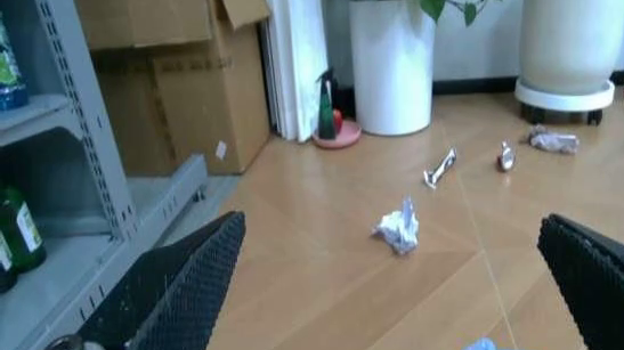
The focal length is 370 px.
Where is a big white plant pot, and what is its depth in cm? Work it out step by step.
Location: (391, 31)
Edges: (354, 69), (433, 65)
Size in the image = √((433 - 354)² + (69 - 65)²) = 79 px
True size ≈ 32.4 cm
Distance = focal length · true size / size in the image = 370 · 32.4 / 79 = 151.7 cm
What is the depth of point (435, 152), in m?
1.384
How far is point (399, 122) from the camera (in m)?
1.513
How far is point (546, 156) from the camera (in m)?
1.300
